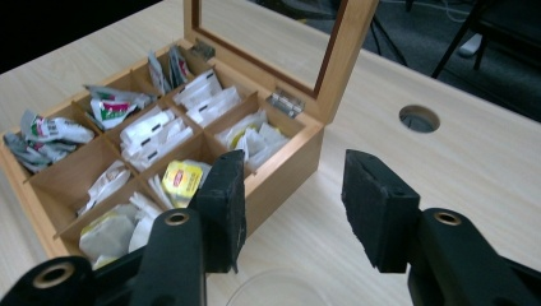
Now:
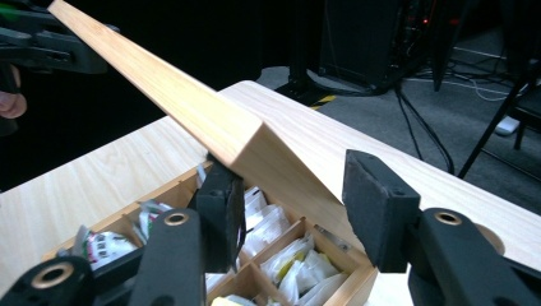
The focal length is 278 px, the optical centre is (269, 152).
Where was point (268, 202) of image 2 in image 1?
[223, 86]
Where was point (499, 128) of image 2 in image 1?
[463, 48]
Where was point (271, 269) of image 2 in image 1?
[224, 138]
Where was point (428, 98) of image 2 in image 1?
[399, 21]
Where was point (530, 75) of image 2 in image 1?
out of view
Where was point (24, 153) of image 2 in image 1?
out of view
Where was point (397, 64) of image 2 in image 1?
out of view
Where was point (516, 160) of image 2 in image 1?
[474, 78]
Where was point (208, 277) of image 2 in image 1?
[163, 145]
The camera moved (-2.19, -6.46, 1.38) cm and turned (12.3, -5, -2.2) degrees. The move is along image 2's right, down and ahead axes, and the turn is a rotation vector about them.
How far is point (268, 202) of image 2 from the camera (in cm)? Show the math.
Same point in image 1: (223, 86)
Lens distortion: small
Corrected for the turn = (223, 86) rotated by (-12.3, 5, 2.2) degrees = (250, 146)
Shift in y = 146 - 202 = -56 px
Pixels from centre = 146 - 152 = -6 px
Depth = (focal length * move down - pixels from centre * move ahead) / shift = (278 * (-6.46) - (-6) * 1.38) / (-56) = (-1795.88 - (-8.28)) / (-56) = -1787.6 / (-56) = 31.9 cm
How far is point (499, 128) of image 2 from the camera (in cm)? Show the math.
Same point in image 1: (463, 48)
Lens distortion: small
Corrected for the turn = (463, 48) rotated by (-12.3, 5, 2.2) degrees = (492, 115)
Shift in y = 115 - 128 = -13 px
Pixels from centre = 115 - 152 = -37 px
Depth = (focal length * move down - pixels from centre * move ahead) / shift = (278 * (-6.46) - (-37) * 1.38) / (-13) = (-1795.88 - (-51.06)) / (-13) = -1744.82 / (-13) = 134.2 cm
